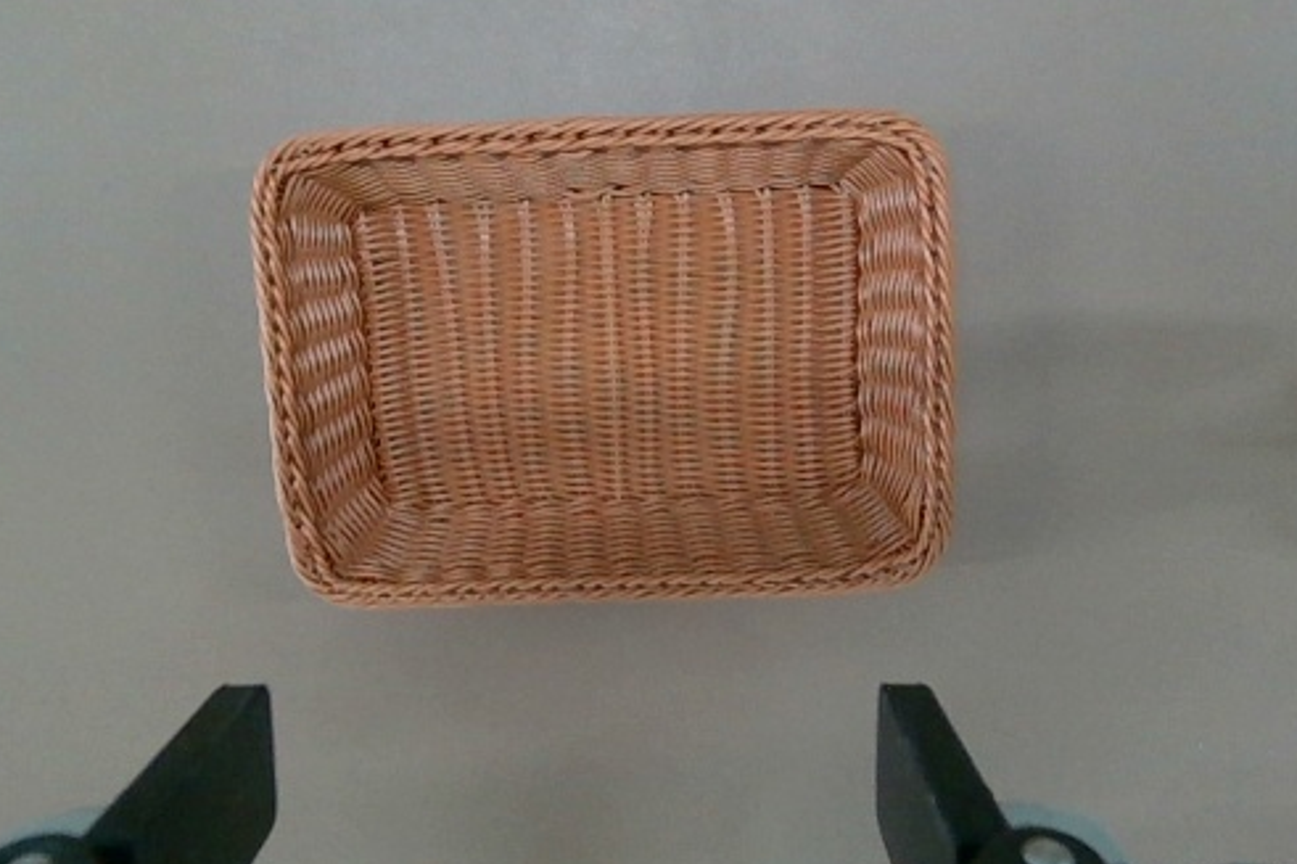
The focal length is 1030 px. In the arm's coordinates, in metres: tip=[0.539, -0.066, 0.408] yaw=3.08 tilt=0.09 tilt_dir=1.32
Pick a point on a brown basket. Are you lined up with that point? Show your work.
Brown basket: pixel (611, 358)
Spot straight below the gripper: (635, 306)
Offset right in the picture ≈ -0.013 m
Offset up in the picture ≈ -0.028 m
Picture right, in the arm's axes = (cos(yaw), sin(yaw)) = (cos(3.08), sin(3.08)) = (-0.998, 0.062)
Picture up, in the arm's axes = (-sin(yaw), cos(yaw)) = (-0.062, -0.998)
Move = offset right * picture right + offset up * picture up = -0.013 * (-0.998, 0.062) + (-0.028) * (-0.062, -0.998) = (0.015, 0.027) m
Goal = tip + move = (0.539, -0.066) + (0.015, 0.027) = (0.554, -0.039) m
Distance to move = sqrt(0.015^2 + 0.027^2) = 0.031 m
Lined up (within 0.02 m)? 0.031 >= 0.02, so no
